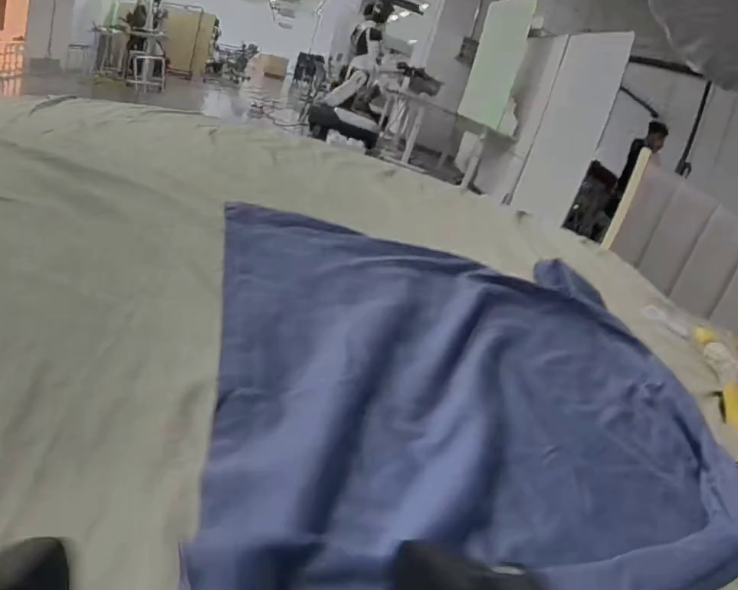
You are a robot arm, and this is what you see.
Give the depth of the surface at 86,202 relative to the camera. 353 millimeters.
Tell me how far it is between the surface at 86,202 and the surface at 262,388. 284 millimeters.
Give me the depth of the surface at 49,380. 172 millimeters.
Depth to the surface at 130,401, please. 185 millimeters.
How far do you reckon the surface at 510,531 is from the surface at 567,166? 3319 millimeters.
Checking: how far is the surface at 567,166 from my camera right now? 3019 millimeters.
